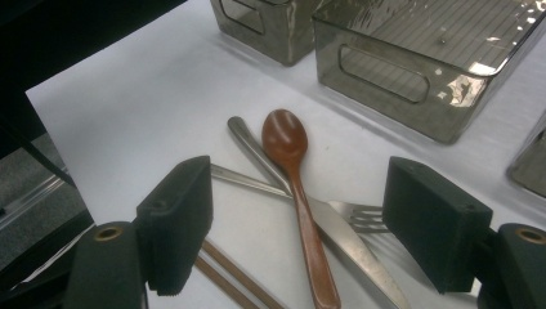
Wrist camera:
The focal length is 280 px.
> What's nearer the camera in this picture, the spot at pixel 493,281 or the spot at pixel 210,45?
A) the spot at pixel 210,45
B) the spot at pixel 493,281
B)
> What's nearer the camera in this picture, the spot at pixel 106,227 or the spot at pixel 95,160?
A) the spot at pixel 95,160
B) the spot at pixel 106,227
B)
> What's nearer the camera in this picture, the spot at pixel 85,63 or the spot at pixel 229,130?
A) the spot at pixel 229,130
B) the spot at pixel 85,63
A)
> Estimate depth: the spot at pixel 32,250.
A) 0.082 m
B) 0.385 m
C) 0.038 m
D) 0.178 m
B)
> The spot at pixel 229,130 is how far from the spot at pixel 32,250?
A) 0.340 m
B) 0.190 m
A)
> Next, the distance between the spot at pixel 85,63 and the spot at pixel 95,160.
A) 0.206 m
B) 0.356 m
C) 0.615 m
D) 1.064 m
A)
